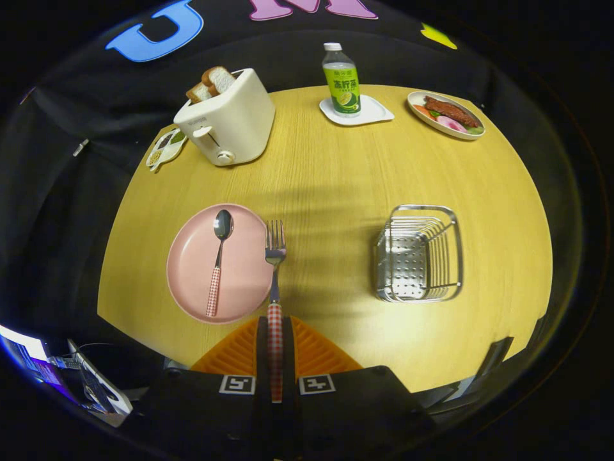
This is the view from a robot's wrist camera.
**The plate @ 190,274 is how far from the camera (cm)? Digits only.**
30.5

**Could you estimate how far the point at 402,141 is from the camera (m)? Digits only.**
0.334

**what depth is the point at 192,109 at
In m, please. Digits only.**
0.255

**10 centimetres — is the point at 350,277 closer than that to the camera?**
no

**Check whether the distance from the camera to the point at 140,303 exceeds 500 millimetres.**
no

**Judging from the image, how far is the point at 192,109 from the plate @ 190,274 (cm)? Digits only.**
32.6

